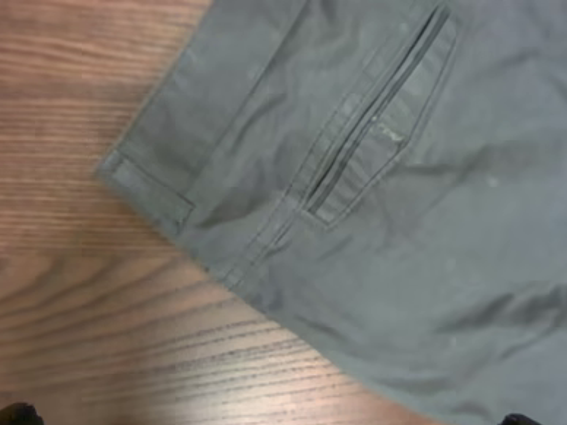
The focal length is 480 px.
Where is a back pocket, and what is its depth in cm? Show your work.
Location: (387, 121)
Opposite edges: (368, 102), (413, 134)
Span in pixels = √((413 - 368)² + (134 - 102)²) = 55 px
True span ≈ 3.2 cm
Depth = focal length · true span / span in pixels = 480 · 3.2 / 55 = 27.9 cm
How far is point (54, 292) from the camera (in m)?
0.264
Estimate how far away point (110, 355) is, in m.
0.276
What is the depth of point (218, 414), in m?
0.293
